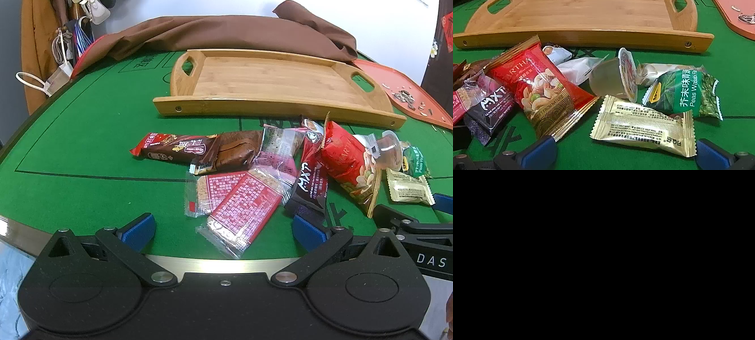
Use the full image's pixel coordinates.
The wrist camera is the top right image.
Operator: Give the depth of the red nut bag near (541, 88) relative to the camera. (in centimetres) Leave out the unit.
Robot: 15.9
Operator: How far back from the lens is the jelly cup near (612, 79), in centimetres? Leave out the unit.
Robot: 18.0
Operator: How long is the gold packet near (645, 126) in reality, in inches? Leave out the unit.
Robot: 3.0
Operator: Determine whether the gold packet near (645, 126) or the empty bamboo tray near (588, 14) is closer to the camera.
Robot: gold packet
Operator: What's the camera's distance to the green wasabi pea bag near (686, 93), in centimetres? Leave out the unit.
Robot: 18.2
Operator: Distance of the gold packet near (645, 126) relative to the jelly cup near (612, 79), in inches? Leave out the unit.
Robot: 1.9
